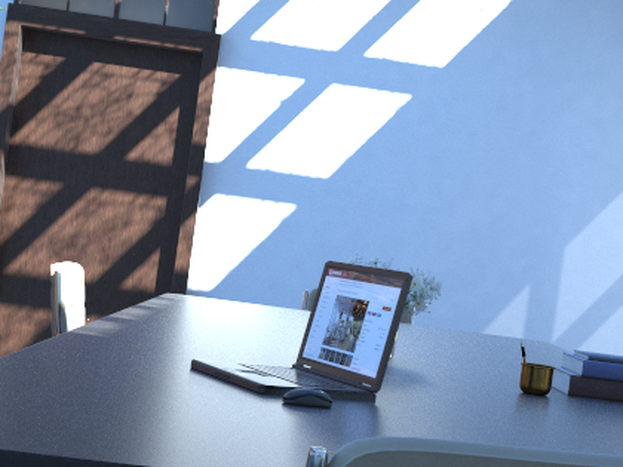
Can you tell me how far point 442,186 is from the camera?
8972 millimetres

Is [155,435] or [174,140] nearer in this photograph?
[155,435]

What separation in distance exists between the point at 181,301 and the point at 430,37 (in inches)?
156

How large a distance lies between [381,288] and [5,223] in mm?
6488

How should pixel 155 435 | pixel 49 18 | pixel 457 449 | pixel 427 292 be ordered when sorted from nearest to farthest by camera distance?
pixel 457 449 < pixel 155 435 < pixel 427 292 < pixel 49 18

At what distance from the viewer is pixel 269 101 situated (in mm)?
8967

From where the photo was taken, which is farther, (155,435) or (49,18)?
(49,18)

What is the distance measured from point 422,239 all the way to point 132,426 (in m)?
7.00

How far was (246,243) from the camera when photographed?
29.4 ft

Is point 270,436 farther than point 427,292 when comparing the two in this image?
No

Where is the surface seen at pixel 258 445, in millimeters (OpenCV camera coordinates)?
(-79, 322, 2006)

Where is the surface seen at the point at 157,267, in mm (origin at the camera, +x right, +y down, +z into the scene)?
(-1030, 232, 9008)

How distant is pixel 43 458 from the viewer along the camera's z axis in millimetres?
1721

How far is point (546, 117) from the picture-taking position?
8.98m

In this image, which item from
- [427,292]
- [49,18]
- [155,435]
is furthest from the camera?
[49,18]

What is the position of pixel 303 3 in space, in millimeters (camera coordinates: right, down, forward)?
(-50, -1559, 8974)

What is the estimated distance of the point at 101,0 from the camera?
8.91 meters

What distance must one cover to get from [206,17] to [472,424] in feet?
21.9

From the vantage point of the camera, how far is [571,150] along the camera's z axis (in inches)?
354

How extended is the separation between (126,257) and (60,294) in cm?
400

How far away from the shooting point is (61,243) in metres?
9.00

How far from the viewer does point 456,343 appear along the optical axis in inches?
205

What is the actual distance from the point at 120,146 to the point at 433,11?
2312mm
